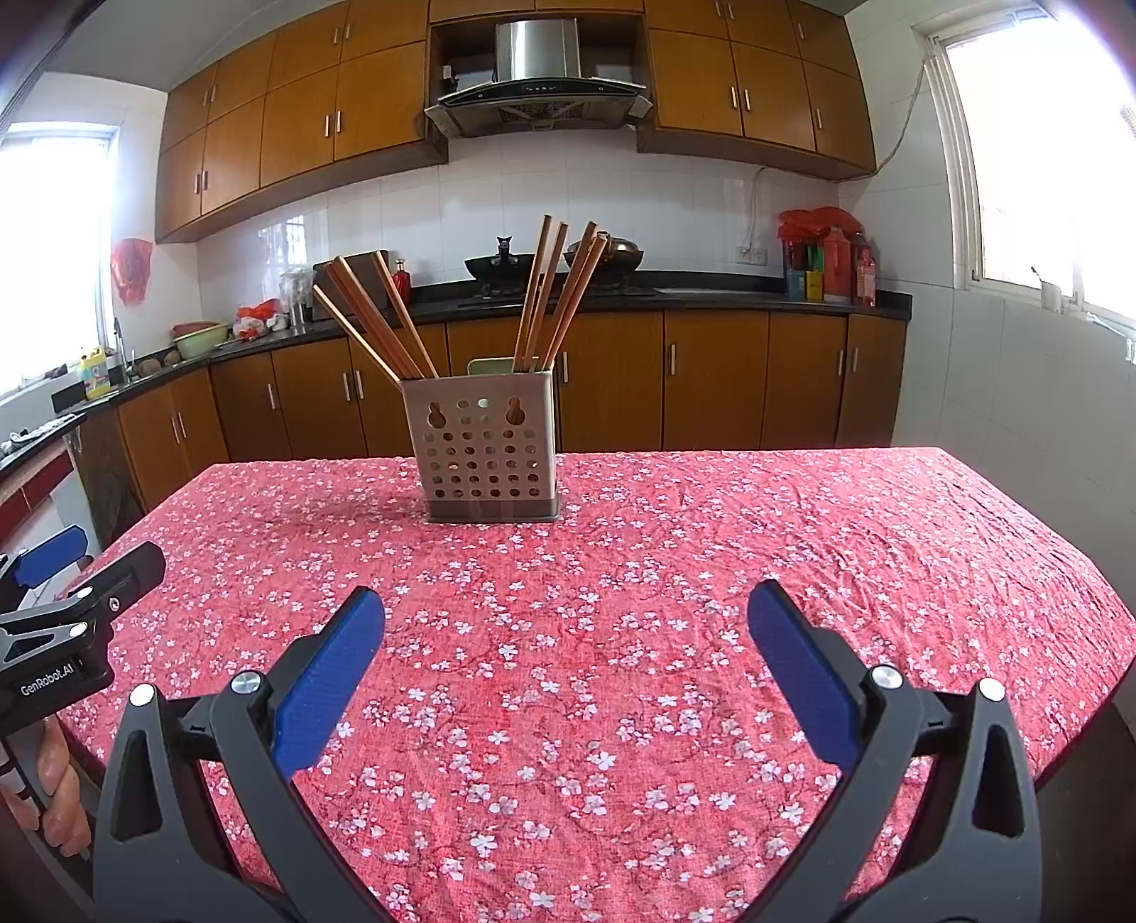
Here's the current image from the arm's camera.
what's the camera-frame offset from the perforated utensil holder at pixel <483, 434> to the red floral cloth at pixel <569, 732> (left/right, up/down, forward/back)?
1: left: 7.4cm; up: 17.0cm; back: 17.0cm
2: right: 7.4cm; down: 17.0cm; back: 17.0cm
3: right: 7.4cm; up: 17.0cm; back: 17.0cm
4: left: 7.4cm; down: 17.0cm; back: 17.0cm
2

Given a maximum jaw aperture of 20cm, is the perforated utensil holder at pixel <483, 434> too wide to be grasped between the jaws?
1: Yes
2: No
2

